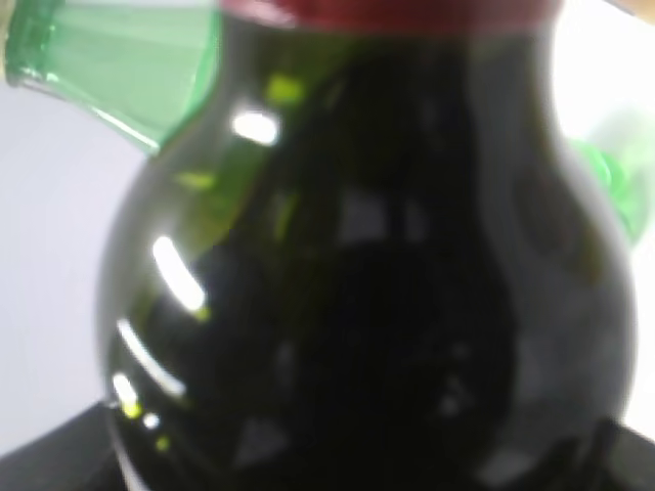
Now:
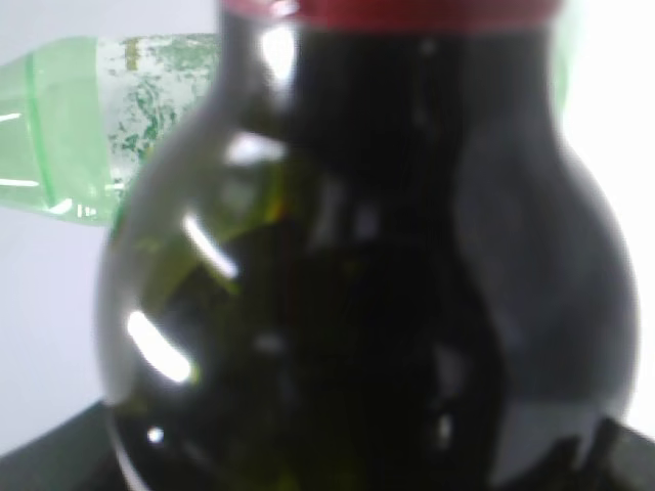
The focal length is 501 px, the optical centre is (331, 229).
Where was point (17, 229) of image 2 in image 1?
[32, 132]
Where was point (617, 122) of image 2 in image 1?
out of view
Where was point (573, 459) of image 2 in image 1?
on the gripper
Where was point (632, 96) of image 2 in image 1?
out of view
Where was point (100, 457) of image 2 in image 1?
on the gripper
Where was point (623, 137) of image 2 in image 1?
out of view
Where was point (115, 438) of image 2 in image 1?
on the gripper
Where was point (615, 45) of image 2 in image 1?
out of view
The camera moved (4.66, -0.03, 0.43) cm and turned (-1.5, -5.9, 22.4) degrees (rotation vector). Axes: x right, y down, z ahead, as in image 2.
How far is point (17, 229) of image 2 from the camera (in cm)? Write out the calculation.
Match in image 1: (32, 132)
Lens distortion: small
With the camera's turn undone = (32, 132) rotated by (1.5, 5.9, -22.4) degrees = (81, 230)
Parallax in x = 81 − 17 = 64 px
Pixels from centre = 81 − 331 = -250 px
Depth = (focal length × move right − pixels from centre × move ahead) / parallax = (501 × 4.66 − (-250) × 0.43) / 64 = (2334.66 − (-107.5)) / 64 = 2442.16 / 64 = 38.2 cm
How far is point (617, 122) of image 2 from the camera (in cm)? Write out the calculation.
Match in image 1: out of view, so can't triangulate
Depth ≈ 15.6 cm
